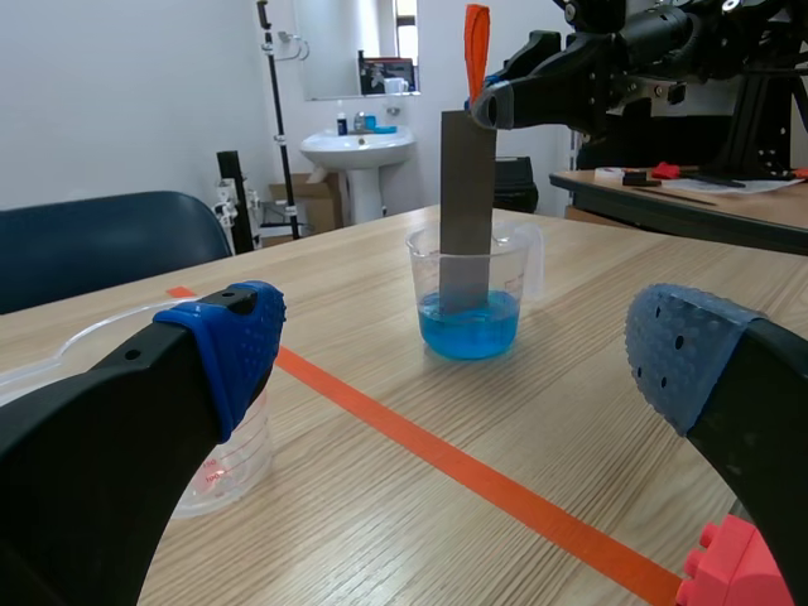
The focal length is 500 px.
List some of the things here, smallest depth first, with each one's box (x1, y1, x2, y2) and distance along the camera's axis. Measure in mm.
1. red toy block: [677, 515, 794, 606]; 160 mm
2. clear plastic measuring cup: [0, 299, 271, 518]; 246 mm
3. clear plastic measuring cup: [407, 222, 544, 360]; 350 mm
4. dark blue chair: [0, 192, 231, 313]; 658 mm
5. red toy block: [651, 162, 680, 179]; 1050 mm
6. white tape roll: [595, 168, 625, 182]; 1091 mm
7. black tripod stand: [258, 0, 300, 240]; 1610 mm
8. white pedestal sink: [300, 126, 415, 223]; 2440 mm
9. cardboard box: [270, 173, 343, 235]; 2684 mm
10. wall mirror: [295, 0, 419, 100]; 2987 mm

